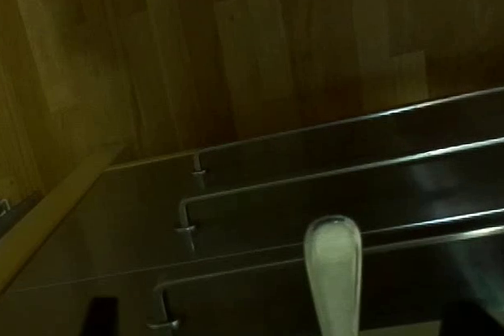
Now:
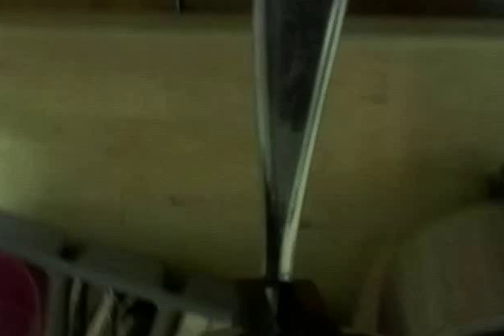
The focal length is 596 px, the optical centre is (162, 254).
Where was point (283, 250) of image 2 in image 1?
moved
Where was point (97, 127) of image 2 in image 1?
out of view
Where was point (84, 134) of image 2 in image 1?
out of view
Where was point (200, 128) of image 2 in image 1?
out of view
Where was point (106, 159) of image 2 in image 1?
out of view
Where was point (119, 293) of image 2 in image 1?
out of view
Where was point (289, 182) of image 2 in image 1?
moved
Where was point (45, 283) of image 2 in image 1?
out of view
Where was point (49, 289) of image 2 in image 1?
out of view
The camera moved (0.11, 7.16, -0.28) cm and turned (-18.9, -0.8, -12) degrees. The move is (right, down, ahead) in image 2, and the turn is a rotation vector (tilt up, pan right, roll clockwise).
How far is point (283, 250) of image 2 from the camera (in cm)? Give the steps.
In image 1: it moved, so can't triangulate
Depth by eye ≈ 16.0 cm
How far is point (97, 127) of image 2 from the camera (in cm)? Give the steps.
In image 1: out of view, so can't triangulate
Depth by eye ≈ 30.8 cm
